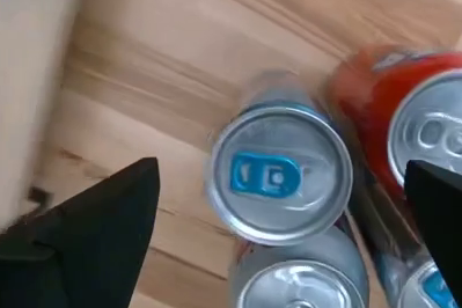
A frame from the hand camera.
Prompt: Given the gripper's current pointing direction, how far ahead of the fingertips is the silver can near (278,176), in metres? Leave out the unit.
Response: 0.022

Prompt: Approach-axis distance from fingertips to the red can near (435,109), please. Use metres. Leave out the unit.
Response: 0.034

Prompt: Relative to the gripper, how far over to the left or right is the red can near (435,109), in metres?
Response: 0.056 right

Prompt: lateral/vertical alignment correction for the silver can near (278,176)
Use metres.
Response: 0.003 left / 0.014 down

